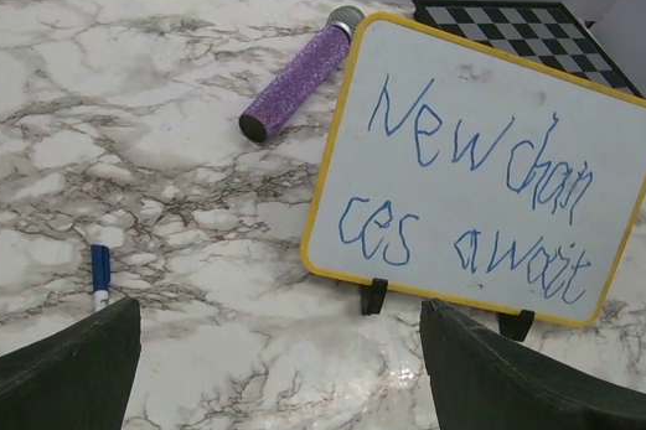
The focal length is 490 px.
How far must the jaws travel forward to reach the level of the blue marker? approx. 139 millimetres
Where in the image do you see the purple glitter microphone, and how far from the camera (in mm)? <296, 83>, 503 millimetres
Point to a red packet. This image doesn't seem to have a red packet in it.
